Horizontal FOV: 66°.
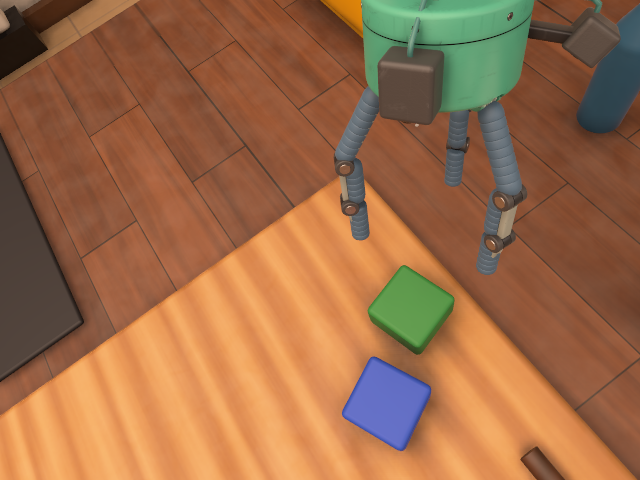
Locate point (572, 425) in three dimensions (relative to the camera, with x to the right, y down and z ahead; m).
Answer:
(0.259, 0.190, 0.502)

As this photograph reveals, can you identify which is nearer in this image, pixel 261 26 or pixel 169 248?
pixel 169 248

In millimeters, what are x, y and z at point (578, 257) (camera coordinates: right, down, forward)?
(313, 21, 593)

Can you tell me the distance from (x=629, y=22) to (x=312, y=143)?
41.1 centimetres

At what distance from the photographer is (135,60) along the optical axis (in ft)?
2.895

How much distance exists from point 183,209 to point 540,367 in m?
0.522

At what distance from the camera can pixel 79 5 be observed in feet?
7.325

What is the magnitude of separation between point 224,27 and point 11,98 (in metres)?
0.418

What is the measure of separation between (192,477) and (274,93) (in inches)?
22.08

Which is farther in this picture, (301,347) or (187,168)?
(187,168)

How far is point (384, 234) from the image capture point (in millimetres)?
627

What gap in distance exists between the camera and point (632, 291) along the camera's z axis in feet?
1.855

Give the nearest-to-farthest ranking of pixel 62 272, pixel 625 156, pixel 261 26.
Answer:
pixel 625 156 < pixel 62 272 < pixel 261 26

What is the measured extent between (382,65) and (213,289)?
445 mm

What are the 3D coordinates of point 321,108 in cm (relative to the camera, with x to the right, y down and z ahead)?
(0.2, -20.4, 75.8)

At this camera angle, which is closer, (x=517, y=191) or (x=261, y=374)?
(x=517, y=191)

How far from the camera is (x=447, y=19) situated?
25.4 centimetres

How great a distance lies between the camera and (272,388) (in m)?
0.575

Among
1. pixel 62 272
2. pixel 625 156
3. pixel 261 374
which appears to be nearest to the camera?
pixel 261 374

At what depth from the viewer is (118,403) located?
604mm

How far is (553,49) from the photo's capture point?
2.364 ft

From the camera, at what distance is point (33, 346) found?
2.213ft

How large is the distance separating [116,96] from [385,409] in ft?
2.279
